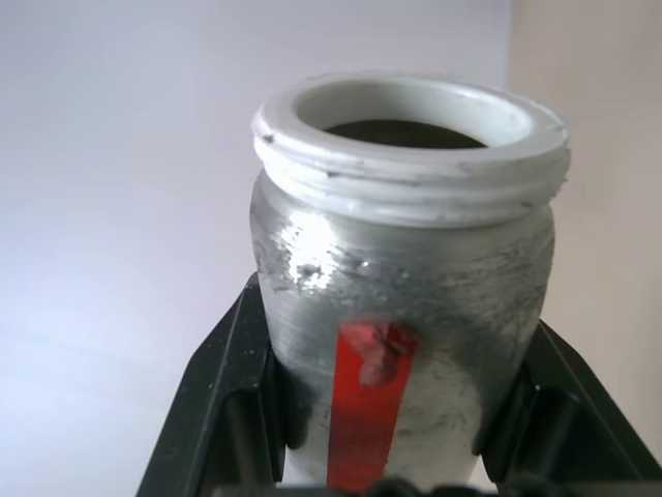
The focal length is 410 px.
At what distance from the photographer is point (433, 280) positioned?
5.2 centimetres

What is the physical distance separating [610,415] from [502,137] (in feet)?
0.143

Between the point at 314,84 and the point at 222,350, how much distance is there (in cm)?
4.4

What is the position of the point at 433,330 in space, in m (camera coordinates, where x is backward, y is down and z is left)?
(-0.054, 0.011, -0.014)

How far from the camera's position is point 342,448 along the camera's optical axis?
0.209 feet

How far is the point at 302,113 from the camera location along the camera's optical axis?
60 mm

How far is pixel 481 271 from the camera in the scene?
0.053 m

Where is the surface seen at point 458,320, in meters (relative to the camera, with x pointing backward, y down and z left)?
(-0.054, 0.009, -0.017)

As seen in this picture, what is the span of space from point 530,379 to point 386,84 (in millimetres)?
50

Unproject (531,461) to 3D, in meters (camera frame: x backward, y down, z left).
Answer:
(-0.065, 0.034, -0.032)

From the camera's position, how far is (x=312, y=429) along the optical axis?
6.4 centimetres

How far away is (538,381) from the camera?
2.39 inches

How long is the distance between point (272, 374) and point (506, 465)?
1.66 inches

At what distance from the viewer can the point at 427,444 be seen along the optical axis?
0.063 m

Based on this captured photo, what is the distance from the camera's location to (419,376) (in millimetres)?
56

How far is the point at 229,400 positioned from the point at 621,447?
5.5 centimetres

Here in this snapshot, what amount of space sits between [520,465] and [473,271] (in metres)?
0.037

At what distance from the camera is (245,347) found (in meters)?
0.064
